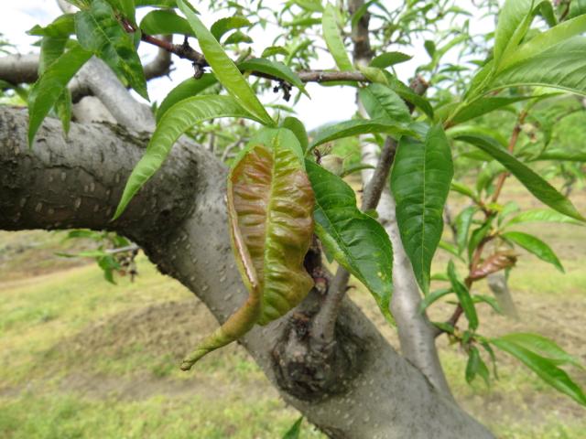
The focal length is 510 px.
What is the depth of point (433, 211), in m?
0.304
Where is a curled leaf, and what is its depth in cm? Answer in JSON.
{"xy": [267, 233], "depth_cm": 24.6}
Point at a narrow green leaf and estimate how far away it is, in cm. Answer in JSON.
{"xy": [422, 197], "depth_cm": 31.1}
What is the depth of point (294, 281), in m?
0.244
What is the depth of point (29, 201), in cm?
43.6
